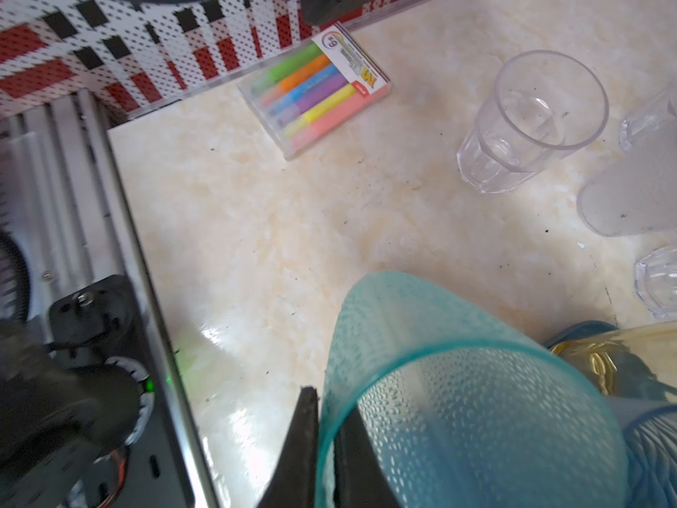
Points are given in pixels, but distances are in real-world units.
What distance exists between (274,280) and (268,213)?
6.5 centimetres

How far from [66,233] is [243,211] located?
17.8 cm

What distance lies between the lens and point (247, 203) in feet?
0.94

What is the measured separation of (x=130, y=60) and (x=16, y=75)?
0.11 m

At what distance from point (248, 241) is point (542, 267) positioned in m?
0.28

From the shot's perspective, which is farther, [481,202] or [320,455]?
[481,202]

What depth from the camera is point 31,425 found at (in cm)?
12.0

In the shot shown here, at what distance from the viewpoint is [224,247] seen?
273 millimetres

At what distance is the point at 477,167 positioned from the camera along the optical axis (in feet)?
0.91

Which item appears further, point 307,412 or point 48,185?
point 48,185

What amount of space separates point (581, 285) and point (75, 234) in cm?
49.3

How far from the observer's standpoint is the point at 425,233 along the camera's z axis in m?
0.29

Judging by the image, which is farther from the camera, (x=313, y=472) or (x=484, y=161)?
(x=484, y=161)

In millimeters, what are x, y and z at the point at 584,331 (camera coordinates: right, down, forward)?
(213, 63, 261)

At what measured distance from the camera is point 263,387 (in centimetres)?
24.5

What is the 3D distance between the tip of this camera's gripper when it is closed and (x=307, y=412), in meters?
0.02

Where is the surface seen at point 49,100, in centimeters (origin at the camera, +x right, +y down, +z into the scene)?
(-33.3, -16.4, 30.5)

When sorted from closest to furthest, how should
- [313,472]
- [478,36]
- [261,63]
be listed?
1. [313,472]
2. [478,36]
3. [261,63]

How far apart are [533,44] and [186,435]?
53.4 cm

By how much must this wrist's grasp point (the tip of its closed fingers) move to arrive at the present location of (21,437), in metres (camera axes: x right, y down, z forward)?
(-0.131, 0.024, 0.020)

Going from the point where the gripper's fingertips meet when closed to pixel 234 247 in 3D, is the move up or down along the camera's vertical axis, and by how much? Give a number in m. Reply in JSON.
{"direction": "up", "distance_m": 0.055}

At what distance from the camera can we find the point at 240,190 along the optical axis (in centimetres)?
28.9

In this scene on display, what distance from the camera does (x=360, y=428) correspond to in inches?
2.97

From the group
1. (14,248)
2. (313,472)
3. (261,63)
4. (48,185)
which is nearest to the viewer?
(313,472)

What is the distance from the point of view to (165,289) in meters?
0.26

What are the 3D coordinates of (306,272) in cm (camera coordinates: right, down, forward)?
(-3.1, 1.6, 27.1)

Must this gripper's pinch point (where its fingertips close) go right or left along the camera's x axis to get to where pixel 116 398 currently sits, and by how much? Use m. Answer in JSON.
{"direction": "left", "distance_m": 0.153}
